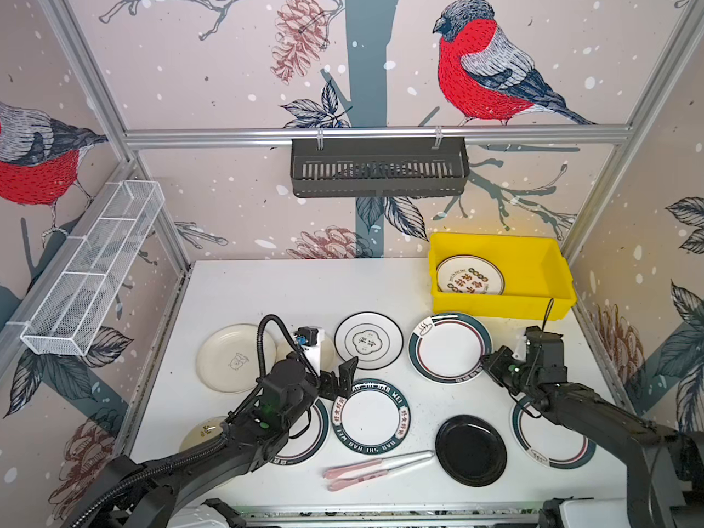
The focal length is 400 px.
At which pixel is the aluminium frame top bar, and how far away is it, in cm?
(288, 141), 94.4 cm
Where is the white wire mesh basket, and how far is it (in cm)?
(95, 260), 82.2 cm
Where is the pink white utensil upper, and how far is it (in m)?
(329, 473), 0.821 m
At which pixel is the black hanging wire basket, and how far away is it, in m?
(321, 172), 0.967 m
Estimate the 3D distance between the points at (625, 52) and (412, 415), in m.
0.92
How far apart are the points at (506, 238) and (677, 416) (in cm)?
61.7
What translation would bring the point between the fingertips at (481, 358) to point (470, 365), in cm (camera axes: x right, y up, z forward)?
-2.2, -1.9, 1.3
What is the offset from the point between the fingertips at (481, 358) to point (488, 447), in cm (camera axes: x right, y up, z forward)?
-0.8, -18.4, -6.9
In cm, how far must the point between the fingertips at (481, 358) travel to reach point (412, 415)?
21.1
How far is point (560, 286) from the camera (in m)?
1.10
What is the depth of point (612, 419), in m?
0.54
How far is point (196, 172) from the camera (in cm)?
106.1
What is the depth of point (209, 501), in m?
0.66
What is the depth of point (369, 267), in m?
1.28
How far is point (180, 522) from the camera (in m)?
0.55
